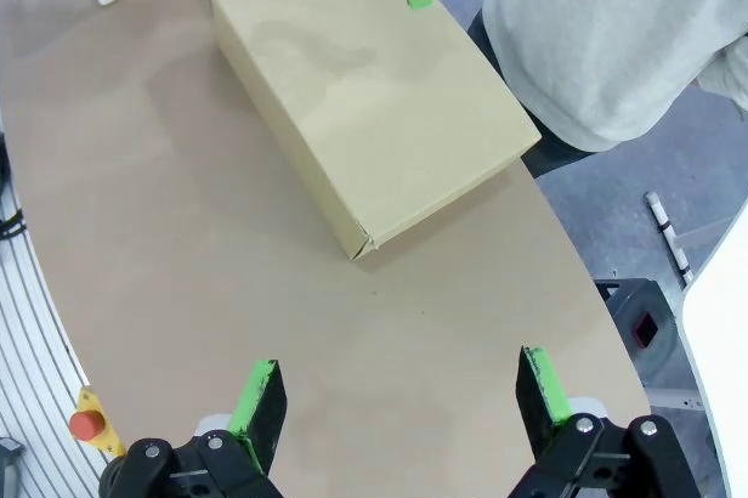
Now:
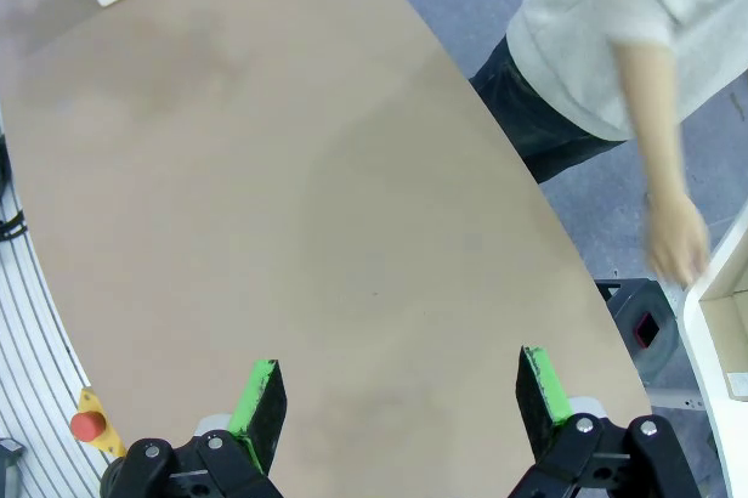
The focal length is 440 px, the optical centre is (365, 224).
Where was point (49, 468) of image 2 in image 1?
[47, 467]
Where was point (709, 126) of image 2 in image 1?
[708, 127]
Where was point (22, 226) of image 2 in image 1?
[21, 225]
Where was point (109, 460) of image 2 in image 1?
[108, 459]
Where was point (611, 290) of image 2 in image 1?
[610, 290]
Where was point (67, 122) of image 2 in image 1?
[66, 121]
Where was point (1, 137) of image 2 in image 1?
[1, 136]
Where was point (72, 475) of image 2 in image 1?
[71, 475]
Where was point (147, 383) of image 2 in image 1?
[146, 382]
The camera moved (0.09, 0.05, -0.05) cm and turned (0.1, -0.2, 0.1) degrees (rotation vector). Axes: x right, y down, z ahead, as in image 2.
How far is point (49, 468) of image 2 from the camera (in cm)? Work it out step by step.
Match in image 1: (47, 467)
Lens distortion: too large to triangulate
Depth by eye ≈ 46.2 cm
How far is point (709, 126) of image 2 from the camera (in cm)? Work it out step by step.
Match in image 1: (708, 127)
Lens distortion: too large to triangulate
Depth by eye ≈ 178.7 cm
